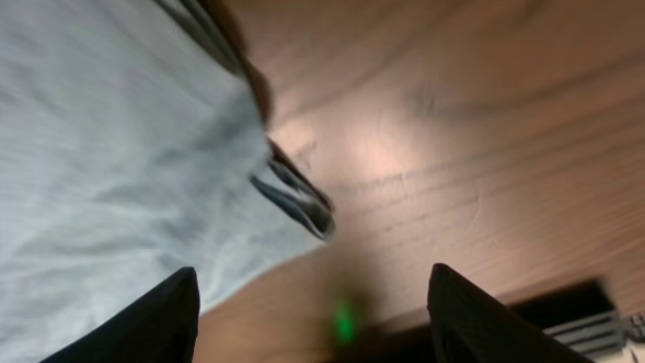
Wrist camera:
If the end effector should aim straight at the garment near (118, 150), what in-plane move is needed (mm)? Just the number. Count right and up as positive.
Answer:
[-95, 5]
The garment near (118, 150) — how far ahead of the fingertips along the approach axis (mm)? Just the number.
Answer:
89
